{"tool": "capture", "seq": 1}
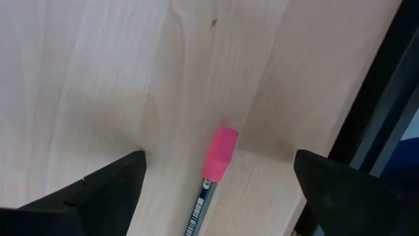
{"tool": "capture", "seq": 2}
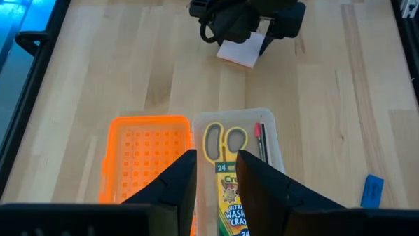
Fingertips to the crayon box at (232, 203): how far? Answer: roughly 23.0 cm
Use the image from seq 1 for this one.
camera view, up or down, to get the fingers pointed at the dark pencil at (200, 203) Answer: down
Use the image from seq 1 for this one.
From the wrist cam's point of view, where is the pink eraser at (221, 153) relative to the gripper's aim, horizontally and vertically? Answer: right 0.1 cm / up 0.5 cm
